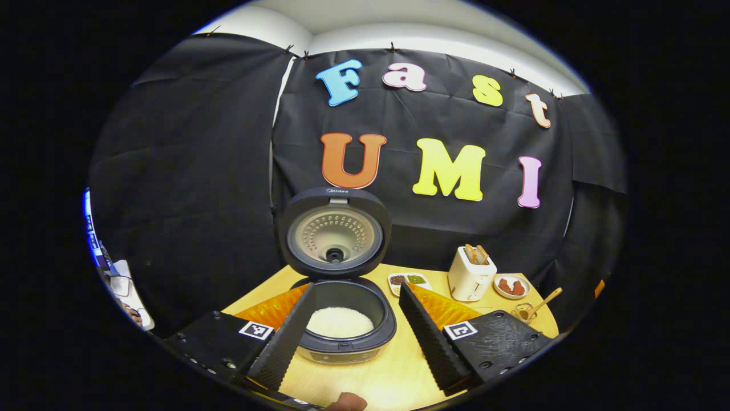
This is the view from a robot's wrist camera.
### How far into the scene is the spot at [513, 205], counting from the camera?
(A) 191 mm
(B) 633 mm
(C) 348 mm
(B)

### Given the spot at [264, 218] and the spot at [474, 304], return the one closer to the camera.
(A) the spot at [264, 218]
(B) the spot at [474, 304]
(B)

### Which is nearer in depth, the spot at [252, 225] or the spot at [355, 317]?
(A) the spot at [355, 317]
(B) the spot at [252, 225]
(A)

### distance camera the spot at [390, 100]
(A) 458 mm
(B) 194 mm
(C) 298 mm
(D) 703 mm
(D)

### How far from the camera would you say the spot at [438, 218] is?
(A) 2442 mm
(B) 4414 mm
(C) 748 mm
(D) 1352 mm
(C)

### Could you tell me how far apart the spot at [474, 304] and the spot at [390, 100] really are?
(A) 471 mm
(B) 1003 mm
(B)

